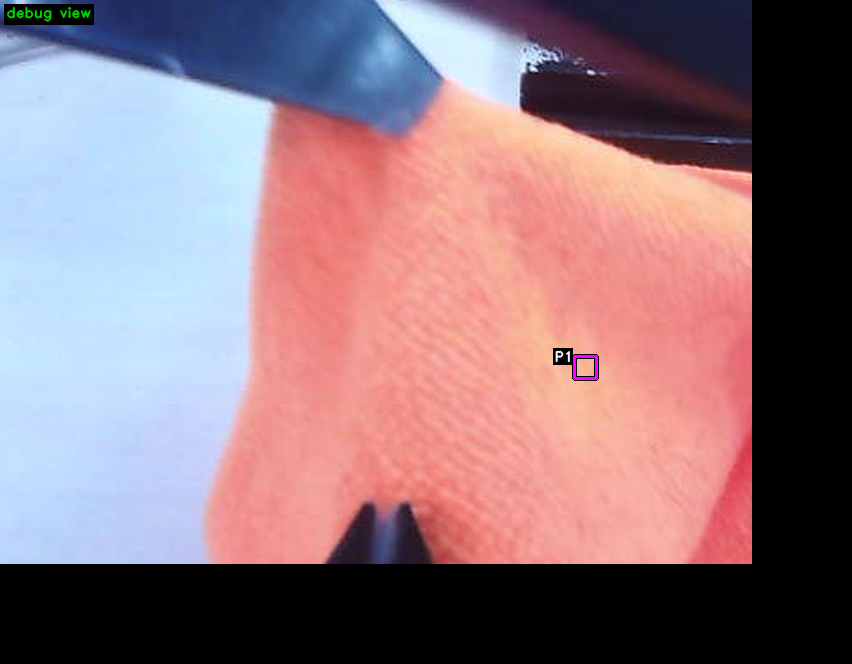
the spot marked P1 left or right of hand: right
